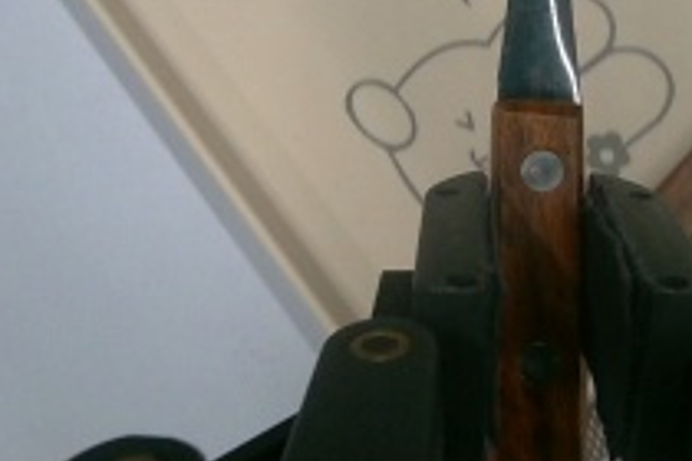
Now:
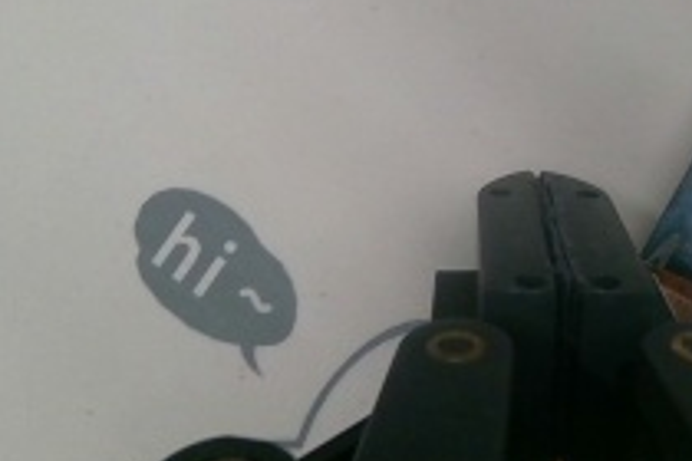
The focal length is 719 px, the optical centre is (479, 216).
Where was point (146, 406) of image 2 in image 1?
[400, 15]
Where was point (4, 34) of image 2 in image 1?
out of view
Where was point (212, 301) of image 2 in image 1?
out of view
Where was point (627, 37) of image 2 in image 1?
out of view
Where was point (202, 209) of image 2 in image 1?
out of view
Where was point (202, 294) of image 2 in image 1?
out of view
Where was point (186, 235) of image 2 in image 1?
out of view
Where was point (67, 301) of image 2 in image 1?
out of view
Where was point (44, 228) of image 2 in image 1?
out of view
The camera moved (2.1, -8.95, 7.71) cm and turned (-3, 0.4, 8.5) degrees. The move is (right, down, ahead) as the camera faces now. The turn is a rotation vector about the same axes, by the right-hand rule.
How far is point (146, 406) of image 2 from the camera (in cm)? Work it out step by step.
In image 1: (400, 15)
Lens distortion: small
With the camera's turn undone = (400, 15) rotated by (3, -0.4, -8.5) degrees = (361, -12)
Shift in y = -12 - 406 = -418 px
Pixels from centre = -12 - 216 = -228 px
Depth = (focal length * move down - pixels from centre * move ahead) / shift = (719 * (-8.95) - (-228) * 7.71) / (-418) = (-6435.05 - (-1757.88)) / (-418) = -4677.17 / (-418) = 11.2 cm
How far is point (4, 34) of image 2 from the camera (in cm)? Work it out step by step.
In image 1: out of view, so can't triangulate
Depth by eye ~ 12.3 cm
